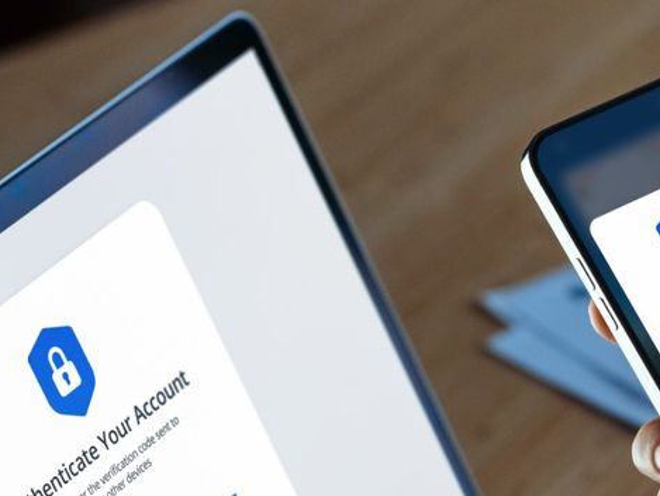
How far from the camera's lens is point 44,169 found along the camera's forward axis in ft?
2.94

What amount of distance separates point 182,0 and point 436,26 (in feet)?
0.65

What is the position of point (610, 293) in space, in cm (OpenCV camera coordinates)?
(13, 2, 93)

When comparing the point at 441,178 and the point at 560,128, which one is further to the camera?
the point at 441,178

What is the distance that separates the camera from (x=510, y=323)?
1.23 metres

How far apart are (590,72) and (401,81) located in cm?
13

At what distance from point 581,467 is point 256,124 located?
28 cm

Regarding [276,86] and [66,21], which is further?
[66,21]

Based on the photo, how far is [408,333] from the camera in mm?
1233

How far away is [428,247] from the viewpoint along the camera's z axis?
51.1 inches

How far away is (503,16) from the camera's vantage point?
59.3 inches

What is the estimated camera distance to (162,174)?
945 millimetres

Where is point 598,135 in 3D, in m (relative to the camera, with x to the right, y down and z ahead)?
(0.13, -0.05, 0.97)

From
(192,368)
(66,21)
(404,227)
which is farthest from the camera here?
(66,21)

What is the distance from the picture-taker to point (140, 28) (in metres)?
1.53

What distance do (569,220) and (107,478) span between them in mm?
246

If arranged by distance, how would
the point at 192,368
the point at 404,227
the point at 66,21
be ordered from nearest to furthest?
the point at 192,368, the point at 404,227, the point at 66,21

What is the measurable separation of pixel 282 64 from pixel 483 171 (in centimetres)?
20

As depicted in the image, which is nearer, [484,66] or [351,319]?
[351,319]

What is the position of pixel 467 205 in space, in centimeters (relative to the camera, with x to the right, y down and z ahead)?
(9, -3, 133)

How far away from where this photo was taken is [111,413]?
0.89m

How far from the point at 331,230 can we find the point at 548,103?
434 millimetres

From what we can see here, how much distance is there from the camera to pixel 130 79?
4.82 ft
